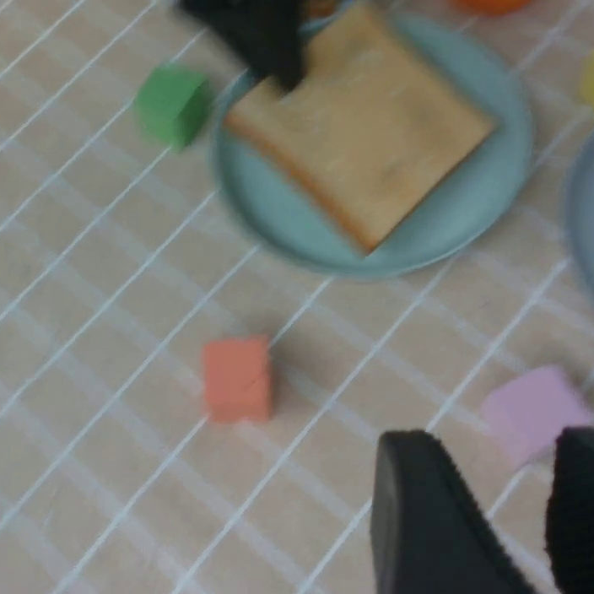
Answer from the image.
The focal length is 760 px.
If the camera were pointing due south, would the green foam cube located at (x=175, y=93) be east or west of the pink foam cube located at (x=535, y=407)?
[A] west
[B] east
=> B
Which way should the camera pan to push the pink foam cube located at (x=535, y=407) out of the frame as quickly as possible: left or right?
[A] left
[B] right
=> A
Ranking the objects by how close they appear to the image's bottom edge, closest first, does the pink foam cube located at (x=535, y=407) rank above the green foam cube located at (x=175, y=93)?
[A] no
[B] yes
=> B
